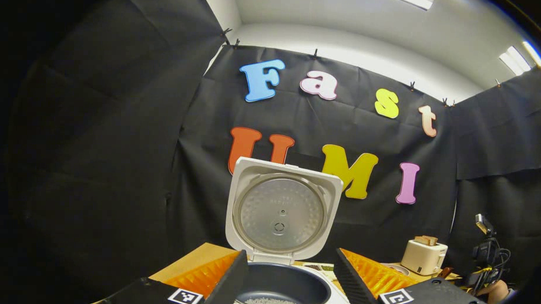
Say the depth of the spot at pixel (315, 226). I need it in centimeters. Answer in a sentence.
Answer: Measured from the camera, the spot at pixel (315, 226) is 38.4 centimeters away.
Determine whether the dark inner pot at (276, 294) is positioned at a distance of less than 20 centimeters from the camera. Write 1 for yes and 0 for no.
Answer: 0
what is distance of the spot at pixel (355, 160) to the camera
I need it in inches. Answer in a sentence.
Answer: The spot at pixel (355, 160) appears at a camera distance of 35.9 inches.
